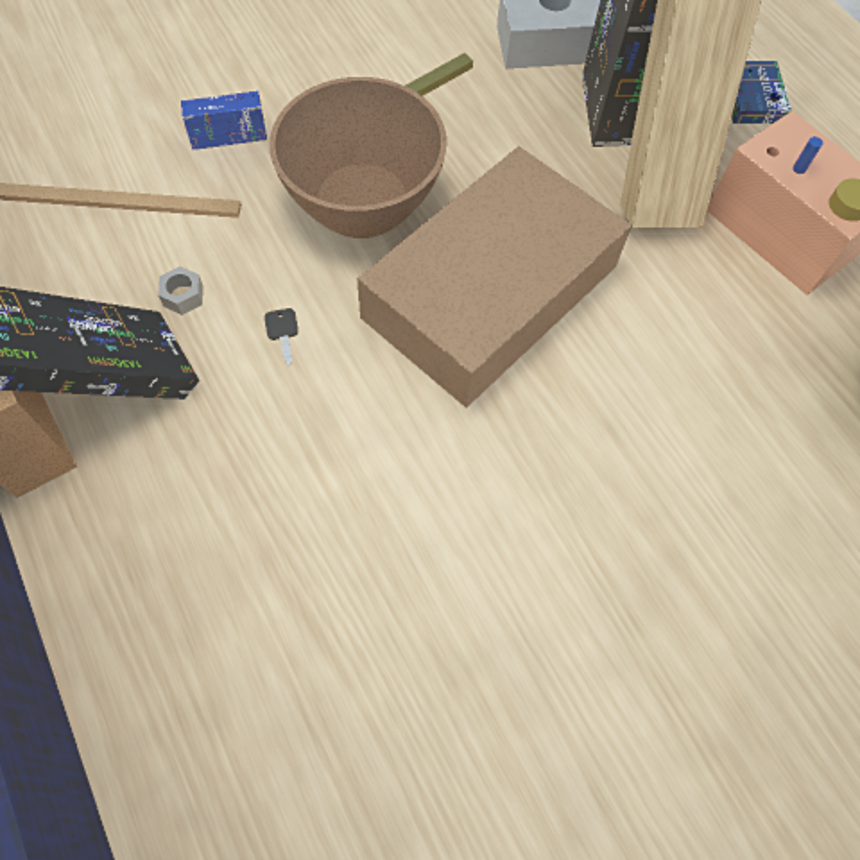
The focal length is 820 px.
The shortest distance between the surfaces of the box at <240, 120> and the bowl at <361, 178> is 4.9 centimeters.
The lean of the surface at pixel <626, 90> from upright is 0 deg.
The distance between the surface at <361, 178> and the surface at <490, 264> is 17.4 centimeters.
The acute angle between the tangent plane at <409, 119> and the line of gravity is 18 deg.
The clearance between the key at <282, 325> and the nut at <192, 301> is 5.4 centimeters.
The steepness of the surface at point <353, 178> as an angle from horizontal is 0 deg.
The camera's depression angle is 65 deg.
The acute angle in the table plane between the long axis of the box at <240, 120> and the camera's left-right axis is 11 deg.
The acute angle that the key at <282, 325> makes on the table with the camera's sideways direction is 78 deg.
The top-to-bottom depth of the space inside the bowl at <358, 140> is 6.7 centimeters.
